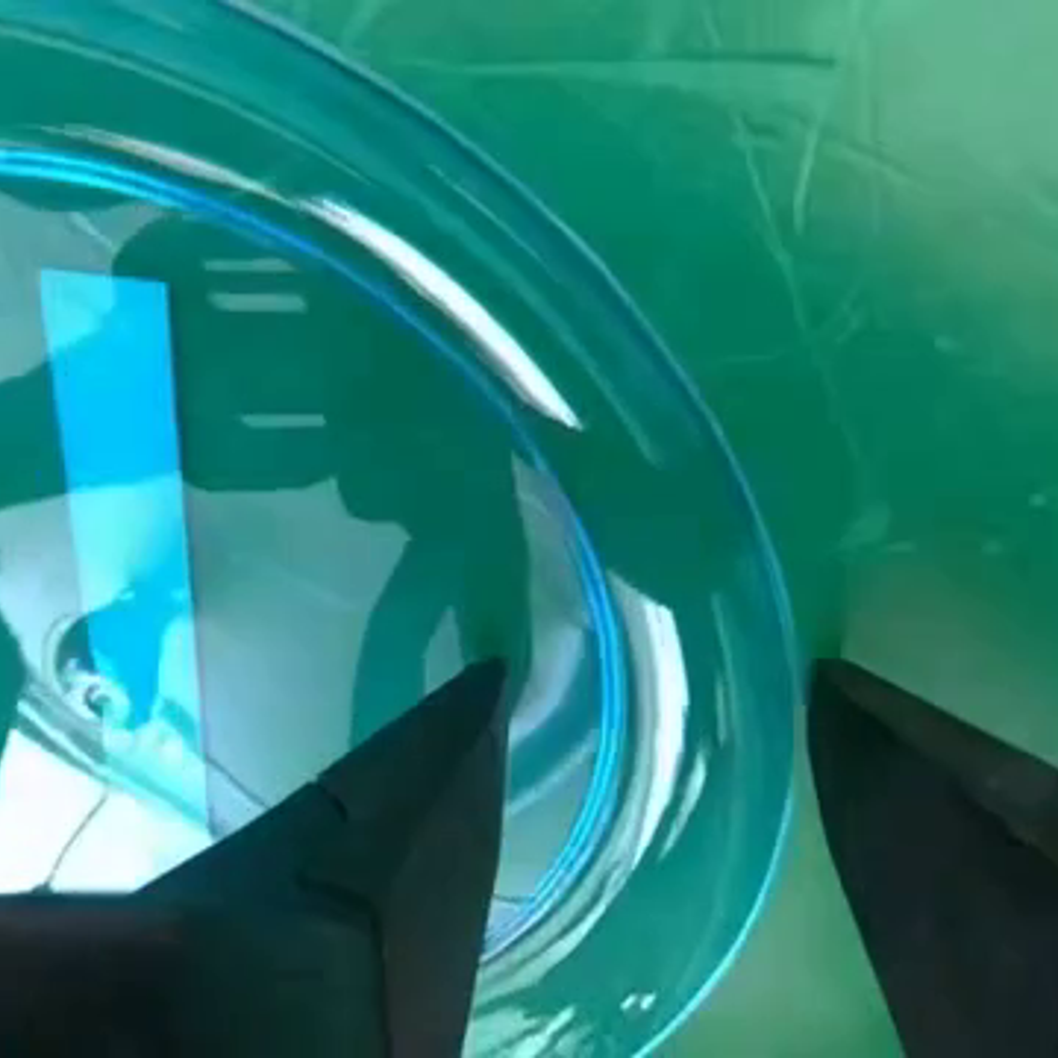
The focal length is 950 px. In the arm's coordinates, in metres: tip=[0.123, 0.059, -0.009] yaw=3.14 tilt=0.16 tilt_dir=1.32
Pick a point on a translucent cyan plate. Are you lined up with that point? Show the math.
Translucent cyan plate: at (163, 427)
Going straight down, the gripper lands at: (652, 691)
Gap right in the picture ≈ -0.052 m
Gap up in the picture ≈ 0.032 m
Picture right, in the arm's axes = (cos(yaw), sin(yaw)) = (cos(3.14), sin(3.14)) = (-1.000, 0.002)
Picture up, in the arm's axes = (-sin(yaw), cos(yaw)) = (-0.002, -1.000)
Move = gap right · picture right + gap up · picture up = -0.052 · (-1.000, 0.002) + 0.032 · (-0.002, -1.000) = (0.052, -0.032) m
New position = tip + move = (0.123, 0.059) + (0.052, -0.032) = (0.175, 0.027) m
Distance to move = √(0.052² + (-0.032)²) = 0.061 m
Lined up (within 0.02 m)? 0.061 ≥ 0.02, so no
